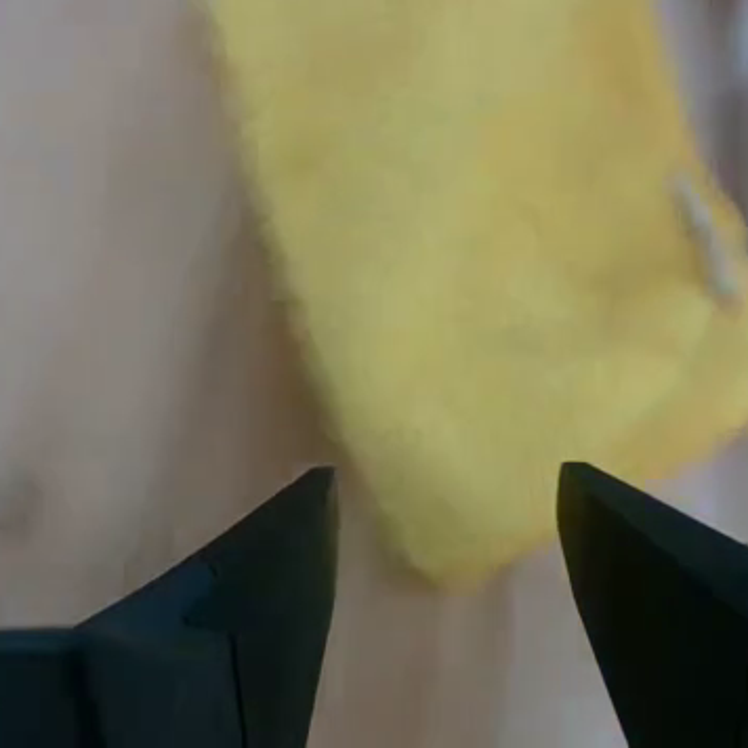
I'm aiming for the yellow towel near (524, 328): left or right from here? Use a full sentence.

The side of the gripper that the yellow towel near (524, 328) is on is the right.

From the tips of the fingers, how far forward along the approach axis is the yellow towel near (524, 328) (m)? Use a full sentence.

Measured along the approach axis, the fingertips are short of the yellow towel near (524, 328) by 0.05 m.

